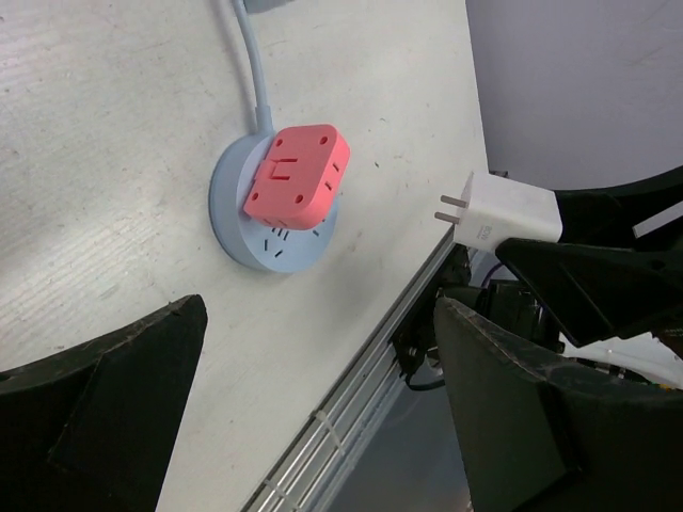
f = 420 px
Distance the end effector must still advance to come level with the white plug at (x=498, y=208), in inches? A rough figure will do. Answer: 4 inches forward.
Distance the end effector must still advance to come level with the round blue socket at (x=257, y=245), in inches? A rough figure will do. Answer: 4 inches forward.
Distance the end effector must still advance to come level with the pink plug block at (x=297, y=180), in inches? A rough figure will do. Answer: 4 inches forward.
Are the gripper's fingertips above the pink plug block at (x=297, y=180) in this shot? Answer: No.
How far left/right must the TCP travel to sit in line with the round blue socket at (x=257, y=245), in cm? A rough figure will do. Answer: For the round blue socket at (x=257, y=245): 5 centimeters left.
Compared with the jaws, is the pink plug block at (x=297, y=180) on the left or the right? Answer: Pretty sure it's left.
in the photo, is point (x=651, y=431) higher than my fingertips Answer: No.
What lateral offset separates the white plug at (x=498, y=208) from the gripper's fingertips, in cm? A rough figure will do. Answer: Looks like 10 centimeters right.
